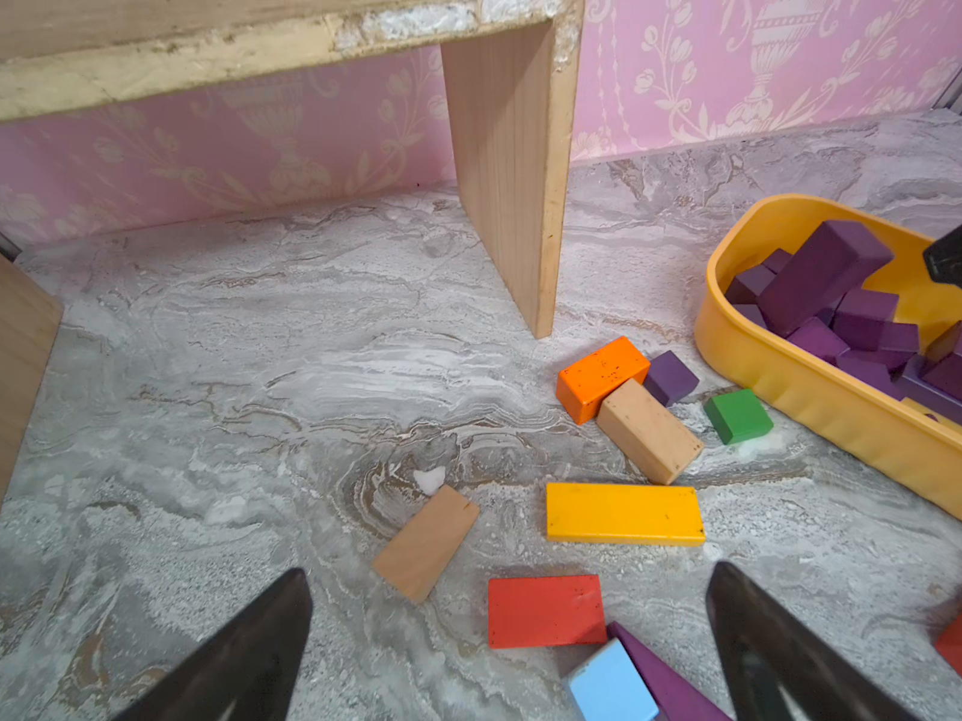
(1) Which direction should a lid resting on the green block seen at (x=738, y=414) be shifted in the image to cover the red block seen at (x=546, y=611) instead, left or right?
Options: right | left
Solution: left
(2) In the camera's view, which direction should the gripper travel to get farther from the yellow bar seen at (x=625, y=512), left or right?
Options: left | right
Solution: left
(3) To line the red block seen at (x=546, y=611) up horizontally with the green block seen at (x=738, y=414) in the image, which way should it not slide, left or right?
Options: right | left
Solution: left
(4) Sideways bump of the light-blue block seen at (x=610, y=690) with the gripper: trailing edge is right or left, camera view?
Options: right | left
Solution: left
